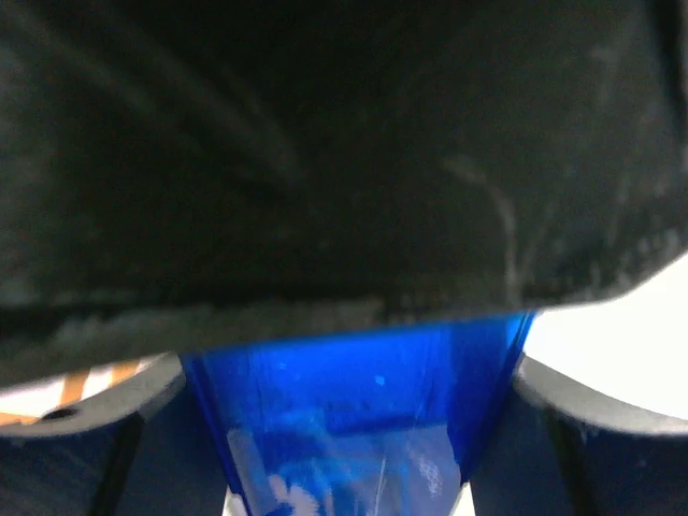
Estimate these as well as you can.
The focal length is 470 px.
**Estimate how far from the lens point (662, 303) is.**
24.2 cm, roughly.

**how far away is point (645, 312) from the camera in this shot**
Somewhere near 24.7 cm.

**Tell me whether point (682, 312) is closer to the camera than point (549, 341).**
Yes.

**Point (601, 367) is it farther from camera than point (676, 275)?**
Yes.

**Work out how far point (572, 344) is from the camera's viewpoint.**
27.4 cm or so.

